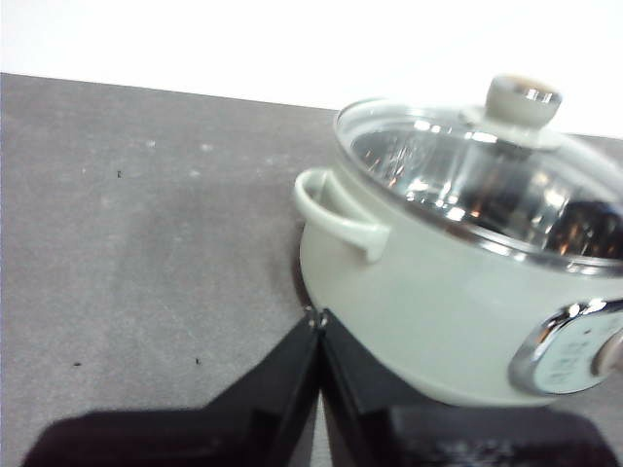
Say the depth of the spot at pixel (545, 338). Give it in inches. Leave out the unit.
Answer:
9.4
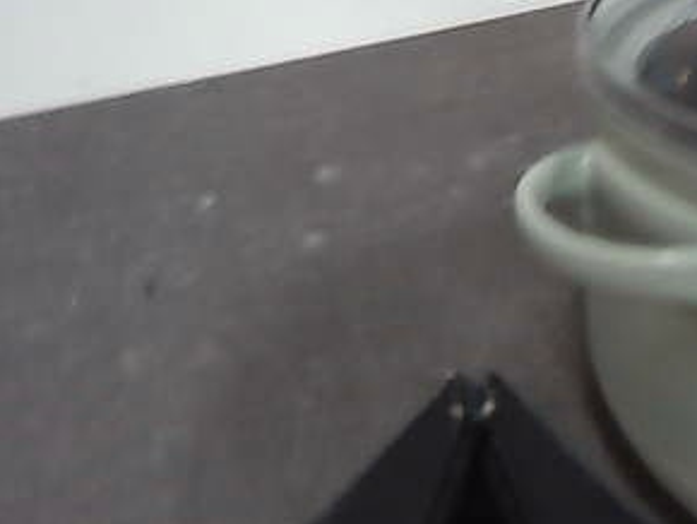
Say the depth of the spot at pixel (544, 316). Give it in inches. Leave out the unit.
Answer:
17.1
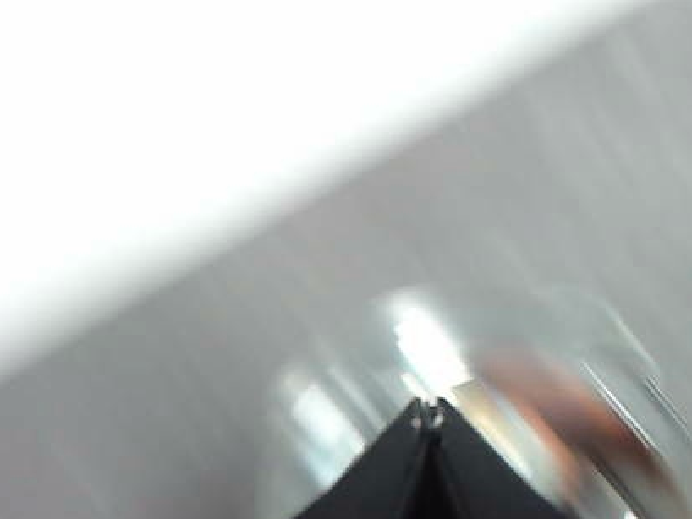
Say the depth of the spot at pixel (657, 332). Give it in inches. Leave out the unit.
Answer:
24.0
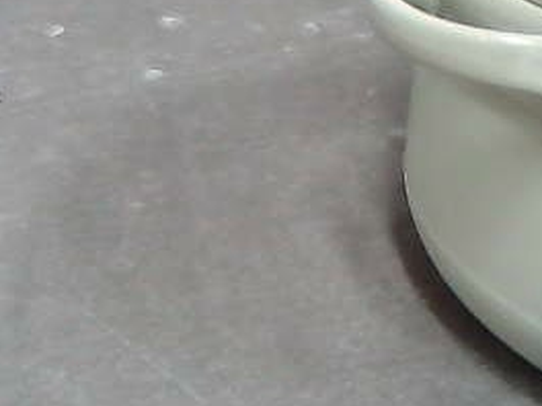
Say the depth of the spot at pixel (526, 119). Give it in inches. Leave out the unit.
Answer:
9.1
